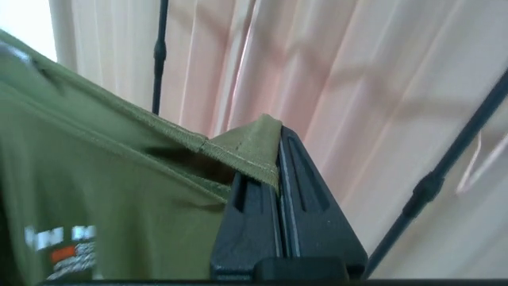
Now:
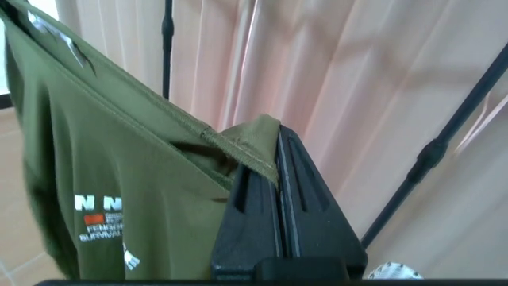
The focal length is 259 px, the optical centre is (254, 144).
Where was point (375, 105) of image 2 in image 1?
[368, 133]
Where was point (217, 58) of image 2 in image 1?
[209, 82]
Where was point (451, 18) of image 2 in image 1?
[440, 51]
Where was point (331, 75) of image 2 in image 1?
[323, 103]
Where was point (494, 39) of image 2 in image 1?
[484, 72]
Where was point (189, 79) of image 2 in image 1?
[180, 101]
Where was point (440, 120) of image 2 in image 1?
[434, 151]
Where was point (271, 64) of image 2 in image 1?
[263, 90]
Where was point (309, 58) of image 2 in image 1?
[301, 85]
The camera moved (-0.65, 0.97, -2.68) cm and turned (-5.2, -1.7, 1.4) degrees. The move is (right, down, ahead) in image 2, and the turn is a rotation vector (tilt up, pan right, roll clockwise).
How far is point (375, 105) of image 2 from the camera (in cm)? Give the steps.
Same point in image 1: (368, 133)
Lens distortion: small
With the camera's turn undone = (368, 133) rotated by (5.2, 1.7, -1.4) degrees = (378, 106)
Shift in x = 378 - 375 = 3 px, too small to triangulate
Depth ≈ 73.9 cm
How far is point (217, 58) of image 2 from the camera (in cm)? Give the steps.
Same point in image 1: (209, 82)
Lens distortion: small
With the camera's turn undone = (209, 82) rotated by (5.2, 1.7, -1.4) degrees = (214, 58)
Shift in x = 214 - 217 = -3 px, too small to triangulate
Depth ≈ 101.9 cm
